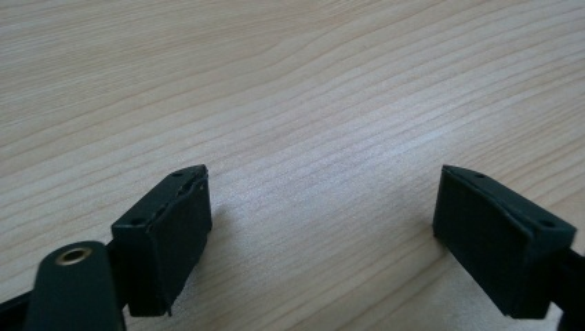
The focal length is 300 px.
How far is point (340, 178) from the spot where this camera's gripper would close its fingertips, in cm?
0.9

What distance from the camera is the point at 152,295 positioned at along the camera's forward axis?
6.5cm

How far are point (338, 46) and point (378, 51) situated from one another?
19 mm

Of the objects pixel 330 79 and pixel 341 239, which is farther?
pixel 330 79

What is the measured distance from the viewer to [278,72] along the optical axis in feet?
0.452

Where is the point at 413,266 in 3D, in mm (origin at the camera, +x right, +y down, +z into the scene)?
(39, 33, 97)

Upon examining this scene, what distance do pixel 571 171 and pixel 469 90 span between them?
49 mm

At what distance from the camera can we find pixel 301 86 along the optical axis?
13.3 cm

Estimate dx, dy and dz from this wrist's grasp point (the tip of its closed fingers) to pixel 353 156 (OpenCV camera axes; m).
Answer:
(0.014, -0.011, 0.003)

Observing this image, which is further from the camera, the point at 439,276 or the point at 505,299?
the point at 439,276

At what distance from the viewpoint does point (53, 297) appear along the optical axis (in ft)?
0.161

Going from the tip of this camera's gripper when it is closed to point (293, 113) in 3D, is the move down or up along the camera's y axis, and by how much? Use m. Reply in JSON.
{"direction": "up", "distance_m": 0.029}

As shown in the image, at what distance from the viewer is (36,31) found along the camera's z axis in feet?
0.502

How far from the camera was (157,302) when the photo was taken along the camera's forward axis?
0.214 ft

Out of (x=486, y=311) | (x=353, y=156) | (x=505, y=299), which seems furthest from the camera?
(x=353, y=156)

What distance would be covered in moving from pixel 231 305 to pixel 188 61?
0.109 metres

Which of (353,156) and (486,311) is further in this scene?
(353,156)

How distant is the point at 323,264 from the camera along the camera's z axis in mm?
97

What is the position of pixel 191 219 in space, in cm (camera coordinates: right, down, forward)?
(-2.6, 1.4, 7.8)

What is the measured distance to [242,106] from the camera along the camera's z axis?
0.421ft

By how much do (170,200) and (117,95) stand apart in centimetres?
8.8

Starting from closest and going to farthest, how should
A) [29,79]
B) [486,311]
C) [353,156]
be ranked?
1. [486,311]
2. [353,156]
3. [29,79]

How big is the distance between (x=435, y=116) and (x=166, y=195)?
0.108 metres

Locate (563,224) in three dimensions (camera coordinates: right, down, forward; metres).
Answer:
(0.053, 0.011, 0.058)

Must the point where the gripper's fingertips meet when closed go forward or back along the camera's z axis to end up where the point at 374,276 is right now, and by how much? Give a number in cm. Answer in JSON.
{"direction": "back", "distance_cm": 1.8}

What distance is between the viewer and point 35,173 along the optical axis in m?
0.114

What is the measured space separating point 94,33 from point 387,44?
0.148m
